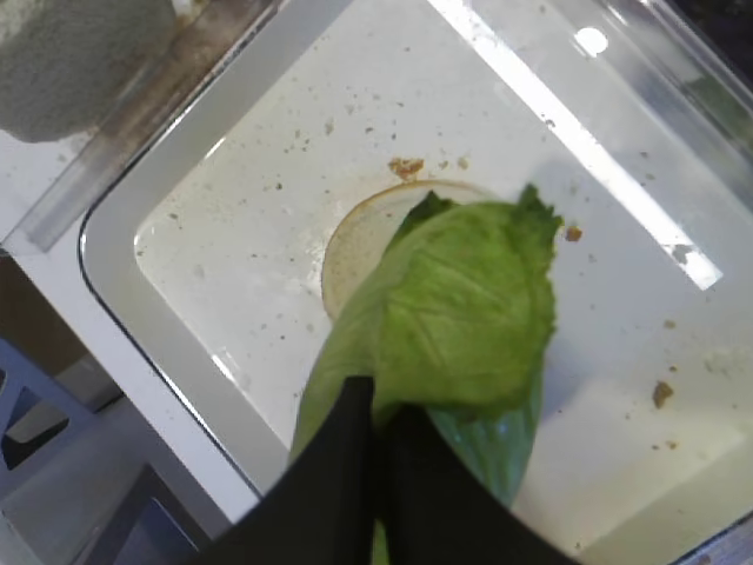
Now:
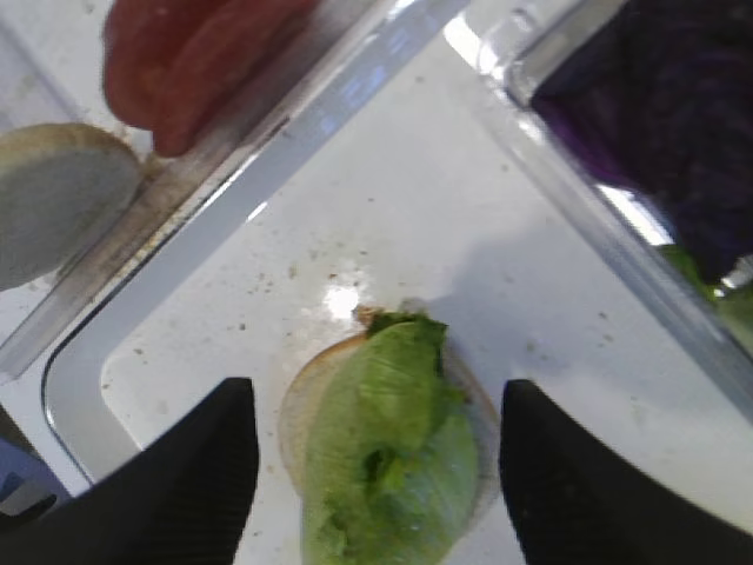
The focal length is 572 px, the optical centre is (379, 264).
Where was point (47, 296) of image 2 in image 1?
[72, 163]
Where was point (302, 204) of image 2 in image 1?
[339, 57]
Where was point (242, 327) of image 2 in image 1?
[279, 187]
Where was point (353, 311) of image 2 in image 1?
[391, 164]
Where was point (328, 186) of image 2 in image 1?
[365, 37]
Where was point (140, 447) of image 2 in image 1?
[177, 312]
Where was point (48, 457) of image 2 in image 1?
[81, 331]
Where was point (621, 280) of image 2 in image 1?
[656, 117]
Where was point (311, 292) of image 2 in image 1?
[348, 148]
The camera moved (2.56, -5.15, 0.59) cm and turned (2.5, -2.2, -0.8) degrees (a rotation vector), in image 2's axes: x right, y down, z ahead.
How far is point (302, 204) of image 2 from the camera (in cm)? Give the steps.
Match in image 1: (339, 57)
Lens distortion: small
With the camera's turn undone = (339, 57) rotated by (-2.5, 2.2, 0.8) degrees = (364, 85)
Shift in y = 85 - 204 = -119 px
Pixels from centre = 85 - 264 = -179 px
Depth = (focal length * move down - pixels from centre * move ahead) / shift = (572 * (-5.15) - (-179) * 0.59) / (-119) = (-2945.8 - (-105.61)) / (-119) = -2840.19 / (-119) = 23.9 cm
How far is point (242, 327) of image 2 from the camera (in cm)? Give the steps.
Match in image 1: (279, 187)
Lens distortion: small
With the camera's turn undone = (279, 187) rotated by (-2.5, 2.2, 0.8) degrees = (303, 211)
Shift in y = 211 - 327 = -116 px
Pixels from centre = 211 - 264 = -53 px
Depth = (focal length * move down - pixels from centre * move ahead) / shift = (572 * (-5.15) - (-53) * 0.59) / (-116) = (-2945.8 - (-31.27)) / (-116) = -2914.53 / (-116) = 25.1 cm
